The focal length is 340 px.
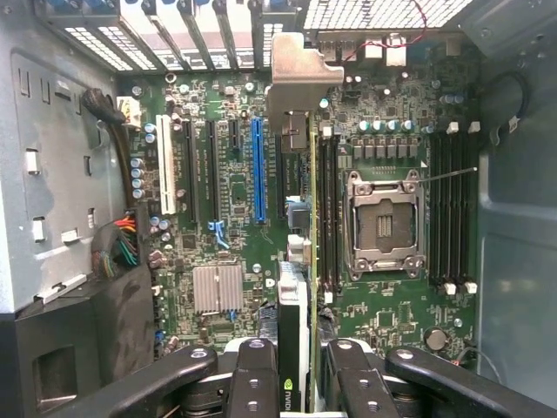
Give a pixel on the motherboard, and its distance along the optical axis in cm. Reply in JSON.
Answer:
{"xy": [236, 226], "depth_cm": 31.7}

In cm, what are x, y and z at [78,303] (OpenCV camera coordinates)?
(-11.4, 5.2, 19.4)

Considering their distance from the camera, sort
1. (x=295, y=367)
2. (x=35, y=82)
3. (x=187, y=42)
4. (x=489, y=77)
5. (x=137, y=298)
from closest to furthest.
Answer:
(x=295, y=367) < (x=35, y=82) < (x=187, y=42) < (x=137, y=298) < (x=489, y=77)

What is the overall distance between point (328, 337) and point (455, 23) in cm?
26.6

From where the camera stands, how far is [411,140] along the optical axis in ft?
1.034

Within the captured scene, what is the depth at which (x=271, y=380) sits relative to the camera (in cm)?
8.6

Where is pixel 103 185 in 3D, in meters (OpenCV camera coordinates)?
(-0.139, -0.022, 0.272)

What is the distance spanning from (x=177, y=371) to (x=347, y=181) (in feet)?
0.824

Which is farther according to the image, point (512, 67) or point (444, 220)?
point (444, 220)

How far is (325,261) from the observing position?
1.050 feet

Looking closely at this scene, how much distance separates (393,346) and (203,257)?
0.204 meters

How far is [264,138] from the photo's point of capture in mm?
310

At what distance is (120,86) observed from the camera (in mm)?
300

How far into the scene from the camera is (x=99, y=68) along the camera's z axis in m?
0.270

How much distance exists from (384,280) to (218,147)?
19.9cm

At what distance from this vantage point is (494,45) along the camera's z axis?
0.825 feet

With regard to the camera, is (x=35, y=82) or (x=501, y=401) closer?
(x=501, y=401)

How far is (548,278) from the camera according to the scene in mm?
247

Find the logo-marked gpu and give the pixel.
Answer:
(293,300)
